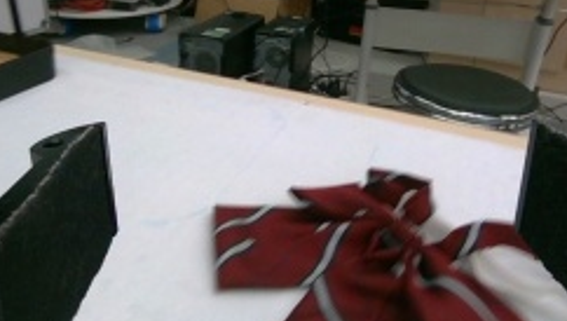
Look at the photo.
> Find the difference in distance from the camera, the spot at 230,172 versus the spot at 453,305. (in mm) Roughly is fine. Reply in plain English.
The depth gap between the spot at 453,305 and the farther spot at 230,172 is 112 mm.
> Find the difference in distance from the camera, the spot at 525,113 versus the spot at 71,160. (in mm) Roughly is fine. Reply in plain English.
The depth gap between the spot at 71,160 and the farther spot at 525,113 is 1030 mm.
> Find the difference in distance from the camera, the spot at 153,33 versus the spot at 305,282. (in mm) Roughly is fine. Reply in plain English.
The depth gap between the spot at 305,282 and the farther spot at 153,33 is 2709 mm.
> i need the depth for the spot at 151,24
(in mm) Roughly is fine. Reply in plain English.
The z-distance from the camera to the spot at 151,24 is 3016 mm.
